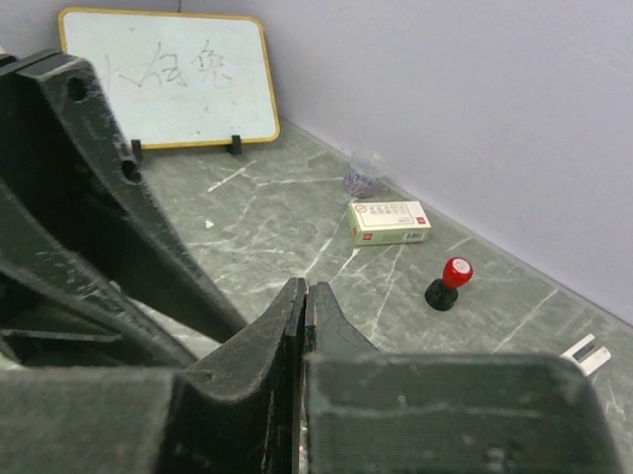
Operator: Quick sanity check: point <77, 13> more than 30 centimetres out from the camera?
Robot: Yes
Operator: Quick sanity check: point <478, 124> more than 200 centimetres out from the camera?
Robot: No
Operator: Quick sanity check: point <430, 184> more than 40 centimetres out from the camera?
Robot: Yes
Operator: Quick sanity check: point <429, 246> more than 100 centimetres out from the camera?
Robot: No
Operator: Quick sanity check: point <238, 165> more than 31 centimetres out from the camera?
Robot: Yes
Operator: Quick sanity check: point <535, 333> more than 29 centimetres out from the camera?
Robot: Yes
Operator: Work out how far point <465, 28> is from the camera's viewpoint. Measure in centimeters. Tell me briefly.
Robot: 60.9 centimetres from the camera.
